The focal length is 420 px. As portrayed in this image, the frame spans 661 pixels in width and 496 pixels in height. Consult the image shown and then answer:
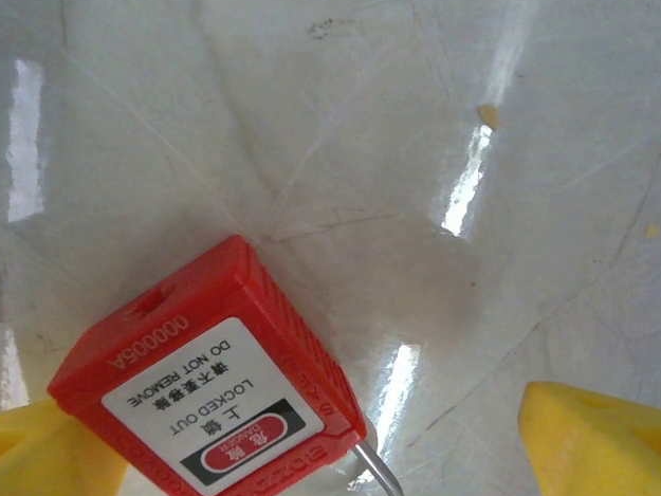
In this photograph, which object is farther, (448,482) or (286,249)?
(448,482)

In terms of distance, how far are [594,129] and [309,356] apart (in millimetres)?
81

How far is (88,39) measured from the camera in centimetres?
6.8

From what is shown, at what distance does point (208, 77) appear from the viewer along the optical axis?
2.89 inches

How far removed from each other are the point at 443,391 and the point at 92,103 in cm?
10.2

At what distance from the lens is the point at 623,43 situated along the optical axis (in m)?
0.09

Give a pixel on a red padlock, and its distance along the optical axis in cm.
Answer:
(209, 388), 7.1 cm

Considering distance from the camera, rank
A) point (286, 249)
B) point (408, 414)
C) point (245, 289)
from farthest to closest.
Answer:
point (408, 414) → point (286, 249) → point (245, 289)

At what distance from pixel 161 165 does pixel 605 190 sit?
0.328 ft

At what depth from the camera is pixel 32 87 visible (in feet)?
0.22

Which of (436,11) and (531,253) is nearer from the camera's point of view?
(436,11)

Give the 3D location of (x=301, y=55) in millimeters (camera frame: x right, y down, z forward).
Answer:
(-5, -35, 76)

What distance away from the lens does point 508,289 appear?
103 mm

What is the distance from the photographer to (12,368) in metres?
0.08

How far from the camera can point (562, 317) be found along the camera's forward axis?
0.11m

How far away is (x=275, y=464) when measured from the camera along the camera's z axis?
79mm

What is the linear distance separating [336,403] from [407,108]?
0.06 meters

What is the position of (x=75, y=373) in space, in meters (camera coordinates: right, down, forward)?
(-0.041, 0.020, 0.066)
